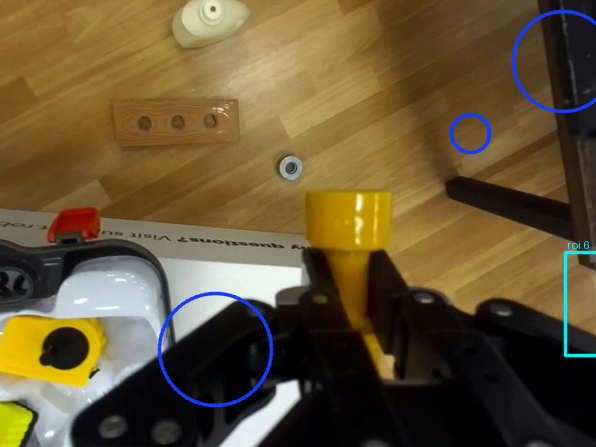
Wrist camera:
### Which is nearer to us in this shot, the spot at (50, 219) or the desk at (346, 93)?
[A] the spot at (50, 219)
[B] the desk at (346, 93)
A

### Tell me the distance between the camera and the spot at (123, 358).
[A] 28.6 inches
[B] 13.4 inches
B

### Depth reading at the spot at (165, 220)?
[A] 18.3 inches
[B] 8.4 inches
A

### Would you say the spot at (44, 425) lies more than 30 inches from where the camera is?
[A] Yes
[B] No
B

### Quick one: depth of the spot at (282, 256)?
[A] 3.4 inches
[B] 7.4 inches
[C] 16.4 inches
C

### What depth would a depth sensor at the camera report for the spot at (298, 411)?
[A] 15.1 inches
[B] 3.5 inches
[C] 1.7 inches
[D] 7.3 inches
B

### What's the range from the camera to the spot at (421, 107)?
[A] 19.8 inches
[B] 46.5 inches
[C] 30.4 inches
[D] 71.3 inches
A

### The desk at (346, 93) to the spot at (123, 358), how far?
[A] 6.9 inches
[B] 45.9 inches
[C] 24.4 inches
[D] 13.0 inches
D

